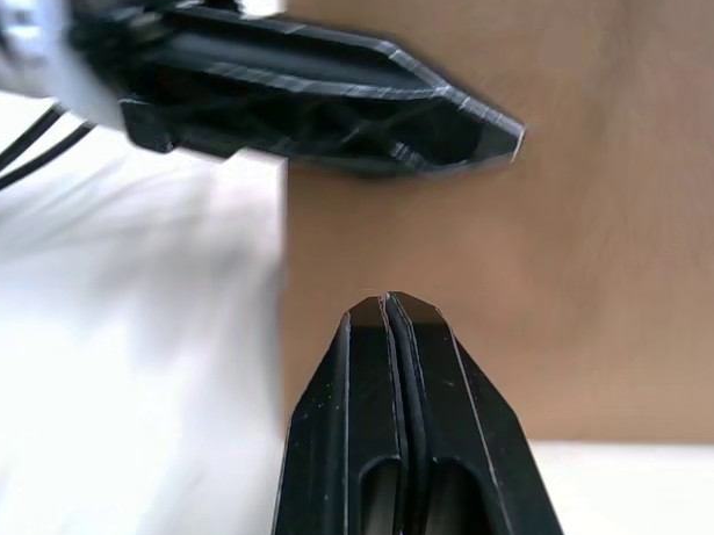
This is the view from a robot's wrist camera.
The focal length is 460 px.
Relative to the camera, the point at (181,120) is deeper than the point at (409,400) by 0.049m.
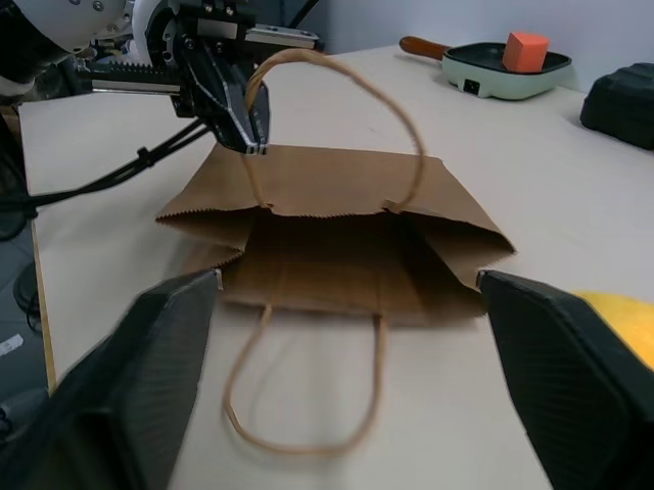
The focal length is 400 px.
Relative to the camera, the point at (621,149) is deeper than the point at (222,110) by 0.306m.
